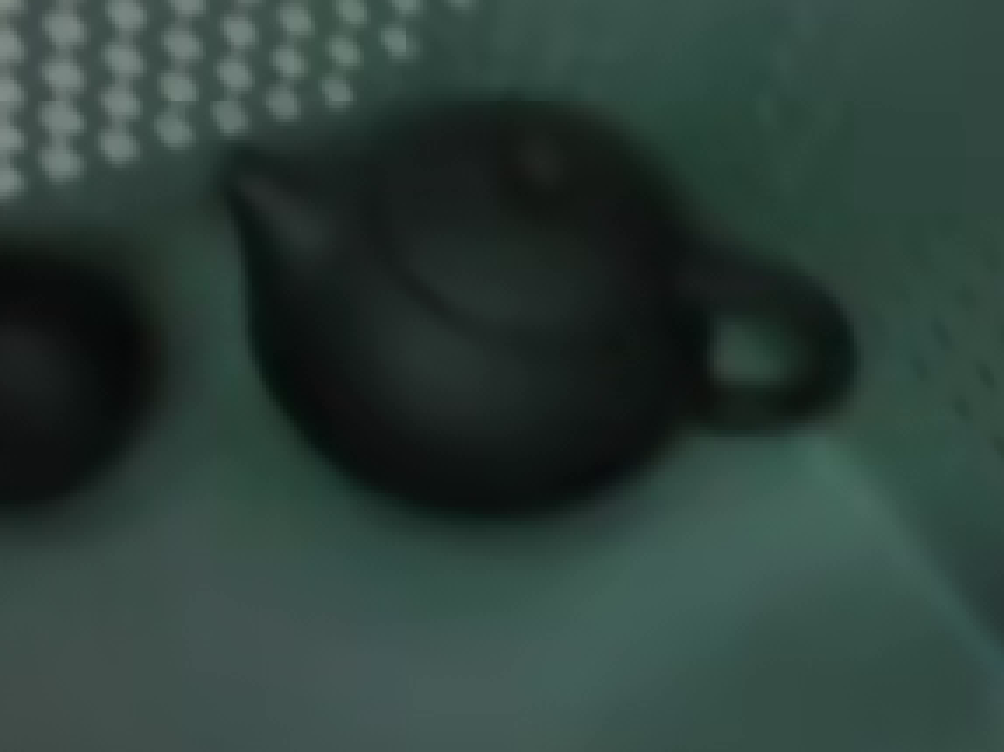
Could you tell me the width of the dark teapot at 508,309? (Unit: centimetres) I'd estimate 8.2 cm.
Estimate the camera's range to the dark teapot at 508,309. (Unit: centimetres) 33.7 cm or so.
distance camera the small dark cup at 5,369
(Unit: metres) About 0.344 m.
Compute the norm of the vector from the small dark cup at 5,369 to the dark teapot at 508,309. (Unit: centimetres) About 8.3 cm, straight-line.
